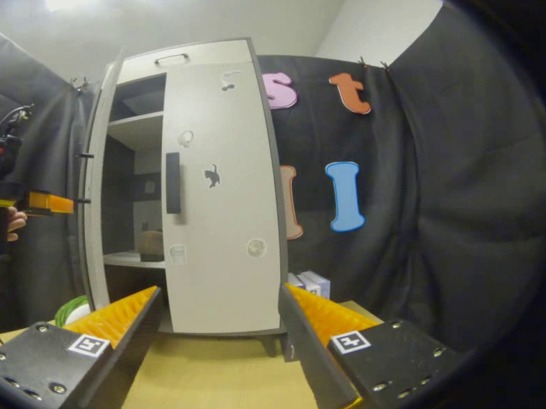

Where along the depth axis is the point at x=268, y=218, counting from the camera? 19.3 in
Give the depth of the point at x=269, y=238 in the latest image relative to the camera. 19.1 in
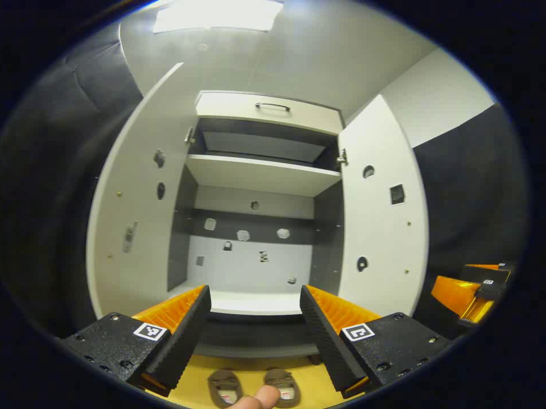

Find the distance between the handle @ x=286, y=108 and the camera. 21.0 in
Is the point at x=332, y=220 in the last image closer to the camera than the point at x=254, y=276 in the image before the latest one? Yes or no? No
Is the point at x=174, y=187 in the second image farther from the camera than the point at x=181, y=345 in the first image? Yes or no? No
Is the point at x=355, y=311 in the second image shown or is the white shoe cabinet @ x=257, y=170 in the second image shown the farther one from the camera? The white shoe cabinet @ x=257, y=170 in the second image shown
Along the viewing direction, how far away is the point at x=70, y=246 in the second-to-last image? 23.7 in
